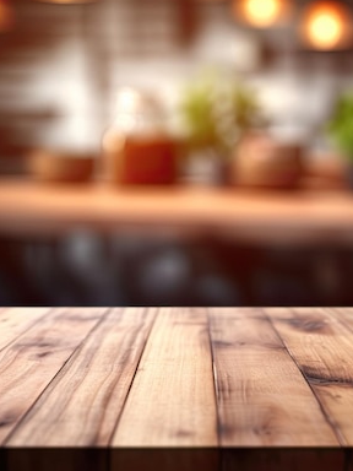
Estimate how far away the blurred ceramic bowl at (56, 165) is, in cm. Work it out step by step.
Opposite edges: (26, 162), (94, 170)
Real size ≈ 20.6 cm
Apparent size = √((94 - 26)² + (170 - 162)²) = 68 px
Focal length ≈ 790 px
Distance = focal length · real size / apparent size = 790 · 20.6 / 68 = 239.3 cm
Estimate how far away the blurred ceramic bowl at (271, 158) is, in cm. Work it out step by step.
Opposite edges: (232, 162), (302, 162)
Real size ≈ 19.1 cm
Apparent size = 302 - 232 = 70 px
Distance = focal length · real size / apparent size = 790 · 19.1 / 70 = 215.6 cm
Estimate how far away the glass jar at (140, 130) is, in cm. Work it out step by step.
Opposite edges: (140, 89), (140, 184)
Real size ≈ 27.3 cm
Apparent size = 184 - 89 = 95 px
Distance = focal length · real size / apparent size = 790 · 27.3 / 95 = 227.0 cm
